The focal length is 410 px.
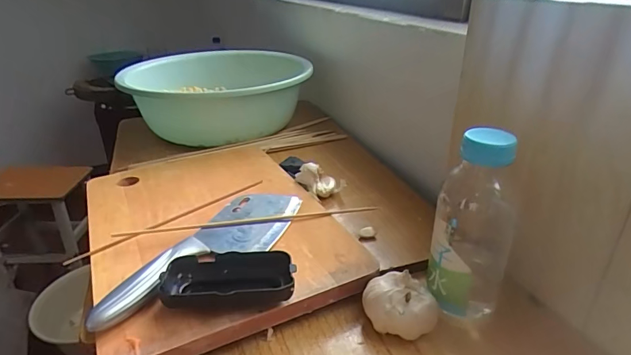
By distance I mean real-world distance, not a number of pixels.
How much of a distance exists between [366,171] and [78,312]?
0.891 meters

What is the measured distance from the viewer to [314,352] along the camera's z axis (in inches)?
13.14

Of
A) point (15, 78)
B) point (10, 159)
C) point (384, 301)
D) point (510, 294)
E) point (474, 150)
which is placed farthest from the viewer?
point (10, 159)

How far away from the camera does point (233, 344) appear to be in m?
0.333

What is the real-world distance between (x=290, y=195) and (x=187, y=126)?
16.9 cm

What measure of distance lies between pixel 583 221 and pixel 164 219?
1.238 feet

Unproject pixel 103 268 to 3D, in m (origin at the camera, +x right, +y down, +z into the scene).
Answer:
(-0.188, 0.081, 0.366)

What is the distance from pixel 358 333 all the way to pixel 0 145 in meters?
1.161

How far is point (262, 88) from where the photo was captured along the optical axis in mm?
510

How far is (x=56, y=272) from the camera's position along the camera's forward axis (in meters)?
1.041

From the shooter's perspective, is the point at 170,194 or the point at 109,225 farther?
the point at 170,194

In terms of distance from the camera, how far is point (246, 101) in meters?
0.520

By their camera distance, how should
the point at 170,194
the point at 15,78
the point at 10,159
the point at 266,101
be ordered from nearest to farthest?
the point at 170,194
the point at 266,101
the point at 15,78
the point at 10,159

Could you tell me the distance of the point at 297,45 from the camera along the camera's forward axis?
630mm

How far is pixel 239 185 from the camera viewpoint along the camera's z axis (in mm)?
489

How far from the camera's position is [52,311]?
1032mm

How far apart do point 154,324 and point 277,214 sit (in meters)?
0.165

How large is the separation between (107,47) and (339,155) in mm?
656

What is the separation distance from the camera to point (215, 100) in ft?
1.651

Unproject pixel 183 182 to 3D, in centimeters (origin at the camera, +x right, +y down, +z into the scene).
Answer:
(-15.6, 0.6, 48.7)

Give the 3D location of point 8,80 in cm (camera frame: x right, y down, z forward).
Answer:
(-71.9, -22.7, 96.5)

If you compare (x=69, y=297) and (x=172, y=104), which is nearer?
(x=172, y=104)

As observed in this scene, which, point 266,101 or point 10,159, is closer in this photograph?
point 266,101
